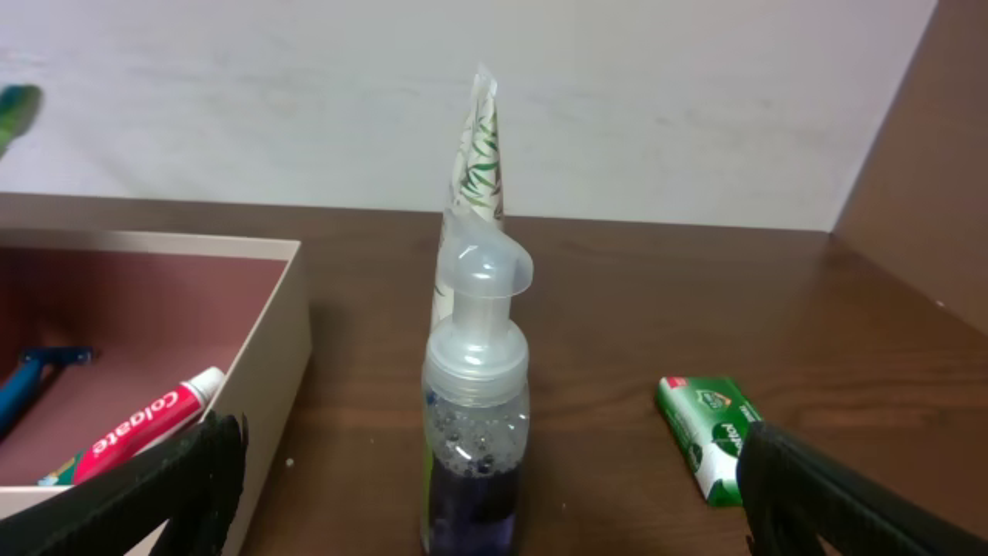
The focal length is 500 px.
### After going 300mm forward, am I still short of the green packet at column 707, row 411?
No

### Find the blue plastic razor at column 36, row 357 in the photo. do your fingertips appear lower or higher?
Lower

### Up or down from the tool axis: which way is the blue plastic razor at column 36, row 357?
down

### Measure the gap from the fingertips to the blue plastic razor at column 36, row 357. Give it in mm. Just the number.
376

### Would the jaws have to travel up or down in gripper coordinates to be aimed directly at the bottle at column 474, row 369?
down

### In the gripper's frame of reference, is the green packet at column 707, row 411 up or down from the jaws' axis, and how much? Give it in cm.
13.8 down

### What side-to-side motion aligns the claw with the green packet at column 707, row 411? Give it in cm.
13.7 right

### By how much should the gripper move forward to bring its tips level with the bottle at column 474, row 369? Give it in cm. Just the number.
8.1

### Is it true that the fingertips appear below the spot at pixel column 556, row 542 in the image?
No

